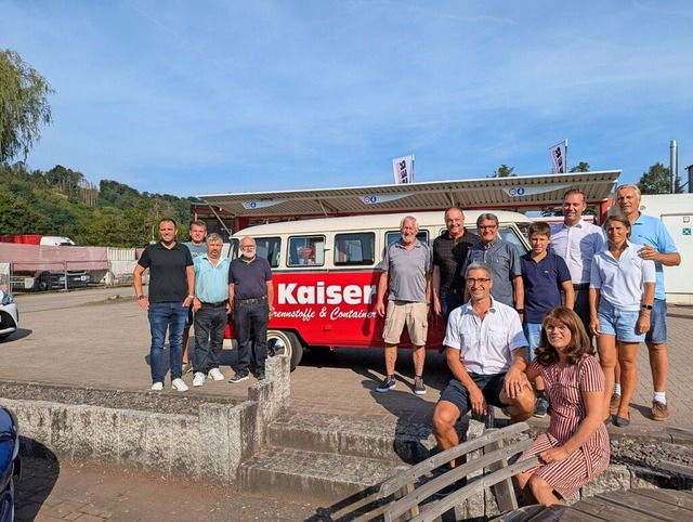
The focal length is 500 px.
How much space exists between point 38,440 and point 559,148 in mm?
18192

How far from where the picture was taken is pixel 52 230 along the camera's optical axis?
65062 mm

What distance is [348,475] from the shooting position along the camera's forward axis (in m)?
3.94

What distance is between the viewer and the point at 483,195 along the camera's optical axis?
1280 centimetres

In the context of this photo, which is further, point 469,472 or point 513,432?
point 513,432

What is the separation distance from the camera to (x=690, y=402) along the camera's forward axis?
5398 millimetres

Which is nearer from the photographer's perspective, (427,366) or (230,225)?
(427,366)

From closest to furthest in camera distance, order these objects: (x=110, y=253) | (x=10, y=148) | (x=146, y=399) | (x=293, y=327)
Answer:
1. (x=146, y=399)
2. (x=293, y=327)
3. (x=10, y=148)
4. (x=110, y=253)

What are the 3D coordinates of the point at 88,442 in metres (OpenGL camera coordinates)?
(-2.40, -1.68, -4.61)

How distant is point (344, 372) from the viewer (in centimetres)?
724

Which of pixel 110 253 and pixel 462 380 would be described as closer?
pixel 462 380

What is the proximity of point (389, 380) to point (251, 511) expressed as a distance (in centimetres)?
253

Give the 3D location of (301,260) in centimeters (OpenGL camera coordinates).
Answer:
(-65, 1, -719)

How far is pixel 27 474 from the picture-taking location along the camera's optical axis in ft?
14.7

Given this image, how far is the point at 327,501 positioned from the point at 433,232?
377 centimetres

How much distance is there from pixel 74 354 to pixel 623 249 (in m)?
8.99

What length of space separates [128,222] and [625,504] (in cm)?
5958

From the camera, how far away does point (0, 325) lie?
10.2m

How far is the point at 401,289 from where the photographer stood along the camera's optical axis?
585cm

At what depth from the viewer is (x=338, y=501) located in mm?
3828

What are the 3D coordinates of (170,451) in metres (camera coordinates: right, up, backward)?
(-1.53, -1.66, -4.33)

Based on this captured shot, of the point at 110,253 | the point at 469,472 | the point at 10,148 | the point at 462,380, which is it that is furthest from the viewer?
the point at 110,253

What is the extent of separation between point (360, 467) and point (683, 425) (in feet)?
10.1
